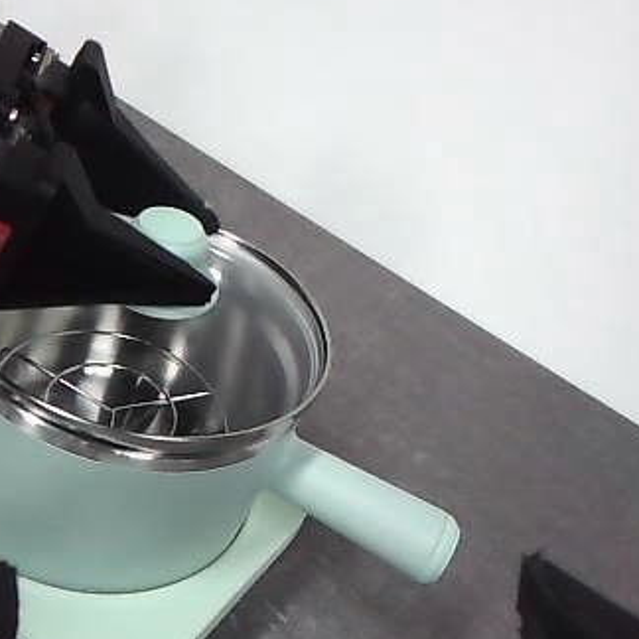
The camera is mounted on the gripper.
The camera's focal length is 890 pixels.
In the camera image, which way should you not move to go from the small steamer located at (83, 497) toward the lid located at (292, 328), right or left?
Left.
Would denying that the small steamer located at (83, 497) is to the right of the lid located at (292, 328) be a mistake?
No.
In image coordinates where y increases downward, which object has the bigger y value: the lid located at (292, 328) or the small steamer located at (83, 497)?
The small steamer.
